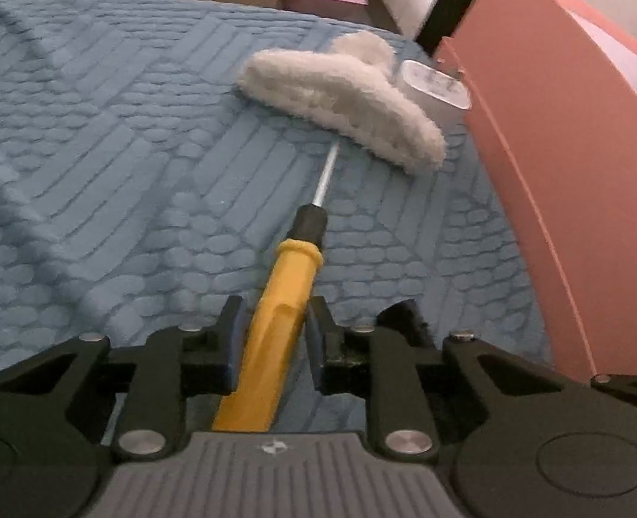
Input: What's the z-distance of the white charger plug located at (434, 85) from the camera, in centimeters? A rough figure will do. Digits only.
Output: 24
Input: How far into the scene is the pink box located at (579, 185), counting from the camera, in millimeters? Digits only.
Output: 221
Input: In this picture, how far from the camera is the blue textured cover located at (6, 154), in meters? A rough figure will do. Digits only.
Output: 0.18
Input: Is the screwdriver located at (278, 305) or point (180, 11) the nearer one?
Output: screwdriver located at (278, 305)
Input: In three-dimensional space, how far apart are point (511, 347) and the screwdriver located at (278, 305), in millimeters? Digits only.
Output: 141
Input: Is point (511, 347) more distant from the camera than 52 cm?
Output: No
